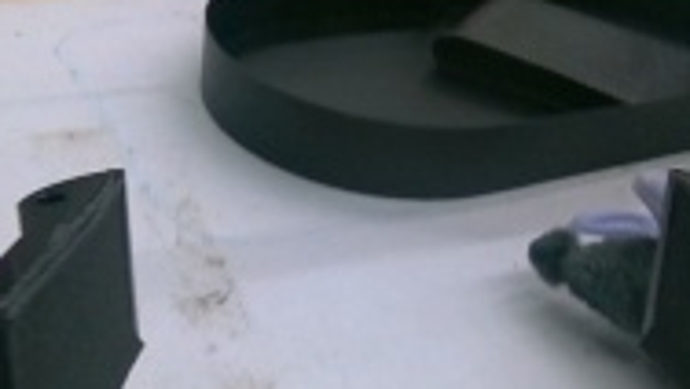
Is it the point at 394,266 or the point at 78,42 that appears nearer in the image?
the point at 394,266

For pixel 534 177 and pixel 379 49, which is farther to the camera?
pixel 379 49

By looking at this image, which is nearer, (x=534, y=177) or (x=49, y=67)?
(x=534, y=177)

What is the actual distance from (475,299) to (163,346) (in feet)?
0.311

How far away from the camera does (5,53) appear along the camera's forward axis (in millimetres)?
331

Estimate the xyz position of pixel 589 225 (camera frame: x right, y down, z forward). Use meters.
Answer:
(0.075, 0.010, 0.249)

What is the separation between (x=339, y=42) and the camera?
1.258 feet

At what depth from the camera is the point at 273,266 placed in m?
0.243

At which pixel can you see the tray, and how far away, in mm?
(500, 144), 281 mm

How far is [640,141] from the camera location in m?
0.320

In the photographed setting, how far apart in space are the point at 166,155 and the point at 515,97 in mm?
163

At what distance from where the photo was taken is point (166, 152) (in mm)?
287

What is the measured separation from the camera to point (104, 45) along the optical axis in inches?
13.79

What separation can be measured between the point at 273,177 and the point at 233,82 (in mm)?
38

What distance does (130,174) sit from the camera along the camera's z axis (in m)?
0.273

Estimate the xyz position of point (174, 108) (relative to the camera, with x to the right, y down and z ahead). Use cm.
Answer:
(-6.7, -3.4, 31.3)

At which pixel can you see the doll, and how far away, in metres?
(611, 258), 0.225 metres

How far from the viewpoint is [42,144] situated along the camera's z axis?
0.916 feet

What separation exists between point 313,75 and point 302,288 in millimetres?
140
